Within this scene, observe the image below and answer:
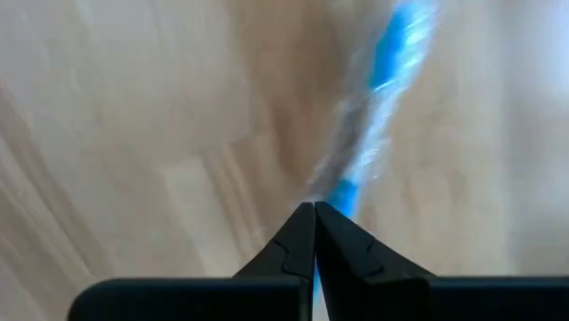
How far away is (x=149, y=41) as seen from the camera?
9.6cm

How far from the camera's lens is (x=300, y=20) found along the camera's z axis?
9.8cm

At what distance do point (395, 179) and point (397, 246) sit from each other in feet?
0.106

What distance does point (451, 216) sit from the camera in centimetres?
12.7

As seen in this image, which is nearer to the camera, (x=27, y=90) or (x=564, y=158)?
(x=27, y=90)

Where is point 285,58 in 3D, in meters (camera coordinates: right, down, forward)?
(0.001, -0.035, 0.101)

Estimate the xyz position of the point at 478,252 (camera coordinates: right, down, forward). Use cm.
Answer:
(8.9, 4.2, 13.5)

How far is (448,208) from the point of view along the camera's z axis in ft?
0.414

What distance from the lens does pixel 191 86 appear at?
10.1 cm

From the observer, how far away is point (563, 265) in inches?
5.60

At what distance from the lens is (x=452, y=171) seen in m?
0.121

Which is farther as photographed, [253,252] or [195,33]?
[253,252]

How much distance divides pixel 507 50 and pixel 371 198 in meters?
0.074

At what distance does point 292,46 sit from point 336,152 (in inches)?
1.62

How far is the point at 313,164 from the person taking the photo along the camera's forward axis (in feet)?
0.374

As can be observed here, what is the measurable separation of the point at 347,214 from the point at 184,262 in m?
0.070

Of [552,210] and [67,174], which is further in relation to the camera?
[552,210]

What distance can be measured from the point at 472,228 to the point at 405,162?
4.8cm

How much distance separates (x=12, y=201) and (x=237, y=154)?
0.082 metres

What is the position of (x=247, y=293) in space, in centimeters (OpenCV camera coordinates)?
(-0.4, 1.5, 3.4)

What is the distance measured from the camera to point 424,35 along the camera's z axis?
10.3cm
